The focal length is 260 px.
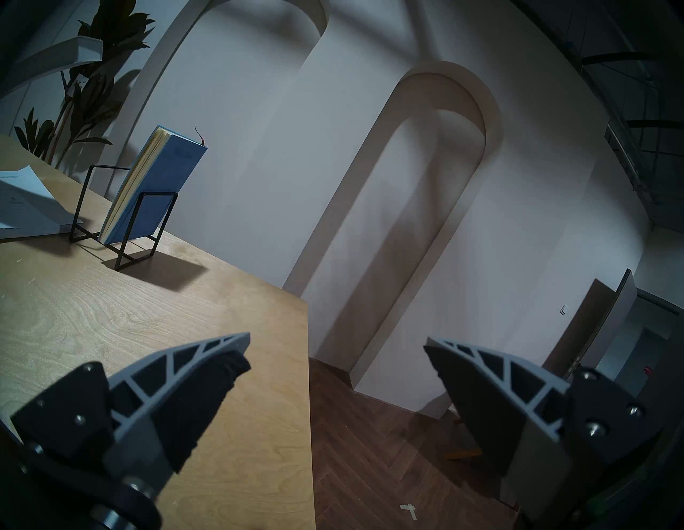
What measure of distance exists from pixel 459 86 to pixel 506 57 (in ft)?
1.238

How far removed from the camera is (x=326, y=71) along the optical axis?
1.293 metres

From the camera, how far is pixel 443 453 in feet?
5.212

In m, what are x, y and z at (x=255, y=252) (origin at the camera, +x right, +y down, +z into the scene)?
(-0.472, -0.067, 1.475)

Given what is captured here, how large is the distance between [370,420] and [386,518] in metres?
0.639

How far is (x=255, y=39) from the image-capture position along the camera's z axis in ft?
4.416

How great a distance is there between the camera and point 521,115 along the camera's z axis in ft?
4.902

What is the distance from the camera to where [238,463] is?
0.233m

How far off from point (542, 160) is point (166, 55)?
98.85 inches

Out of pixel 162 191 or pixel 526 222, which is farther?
pixel 526 222

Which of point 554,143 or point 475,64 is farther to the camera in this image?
point 554,143

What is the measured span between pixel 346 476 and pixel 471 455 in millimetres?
913

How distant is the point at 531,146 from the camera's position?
155.8 centimetres

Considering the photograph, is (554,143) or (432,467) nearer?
(432,467)

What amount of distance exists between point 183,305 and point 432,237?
170.3 centimetres

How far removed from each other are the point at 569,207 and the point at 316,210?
190.8 centimetres

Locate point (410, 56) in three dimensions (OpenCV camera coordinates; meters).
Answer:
(0.412, -1.186, 1.325)

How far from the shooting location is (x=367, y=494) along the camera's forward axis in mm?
1045

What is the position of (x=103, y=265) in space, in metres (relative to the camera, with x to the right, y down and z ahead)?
(-0.386, 0.002, 0.374)

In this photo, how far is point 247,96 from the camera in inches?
56.23

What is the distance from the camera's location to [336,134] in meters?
1.383

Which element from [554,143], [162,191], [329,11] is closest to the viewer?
[162,191]

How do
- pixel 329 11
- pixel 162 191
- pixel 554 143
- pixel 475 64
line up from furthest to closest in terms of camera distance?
pixel 554 143, pixel 475 64, pixel 329 11, pixel 162 191
